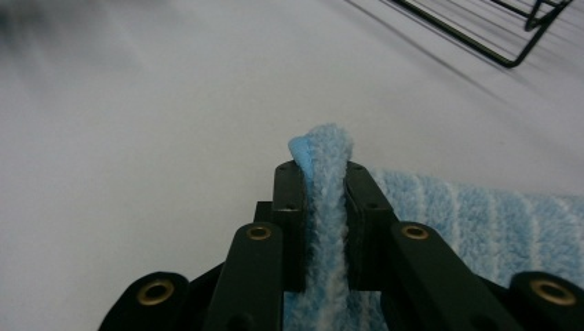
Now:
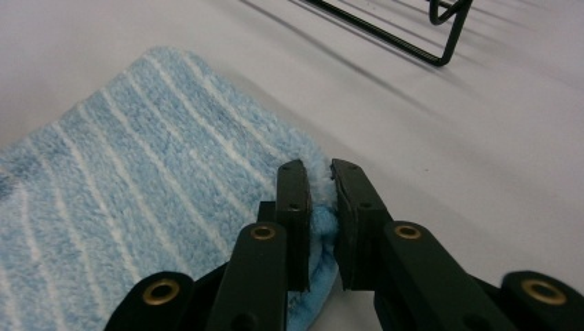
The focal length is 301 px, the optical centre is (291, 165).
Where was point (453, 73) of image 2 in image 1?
[521, 75]
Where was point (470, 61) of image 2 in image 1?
[534, 67]
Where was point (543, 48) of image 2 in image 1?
out of view
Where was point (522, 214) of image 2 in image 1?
[577, 181]
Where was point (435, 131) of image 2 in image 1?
[507, 116]
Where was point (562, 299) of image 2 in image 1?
on the gripper
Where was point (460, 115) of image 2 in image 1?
[527, 106]
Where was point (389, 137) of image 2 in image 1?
[470, 116]
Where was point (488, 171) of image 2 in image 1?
[550, 149]
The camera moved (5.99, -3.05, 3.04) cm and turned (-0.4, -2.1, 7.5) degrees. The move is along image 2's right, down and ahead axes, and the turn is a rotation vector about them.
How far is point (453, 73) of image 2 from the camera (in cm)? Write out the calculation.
Match in image 1: (521, 75)
Lens distortion: small
Corrected for the turn = (521, 75) rotated by (0.4, 2.1, -7.5) degrees = (525, 39)
Shift in x = 525 − 453 = 72 px
Pixels from centre = 525 − 291 = 234 px
Depth = (focal length × move right − pixels from centre × move ahead) ÷ shift = (301 × 5.99 − 234 × 3.04) ÷ 72 = (1802.99 − 711.36) ÷ 72 = 1091.63 ÷ 72 = 15.2 cm
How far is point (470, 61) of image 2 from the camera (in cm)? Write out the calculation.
Match in image 1: (534, 67)
Lens distortion: small
Corrected for the turn = (534, 67) rotated by (0.4, 2.1, -7.5) degrees = (538, 29)
Shift in x = 538 − 470 = 68 px
Pixels from centre = 538 − 291 = 247 px
Depth = (focal length × move right − pixels from centre × move ahead) ÷ shift = (301 × 5.99 − 247 × 3.04) ÷ 68 = (1802.99 − 750.88) ÷ 68 = 1052.11 ÷ 68 = 15.5 cm
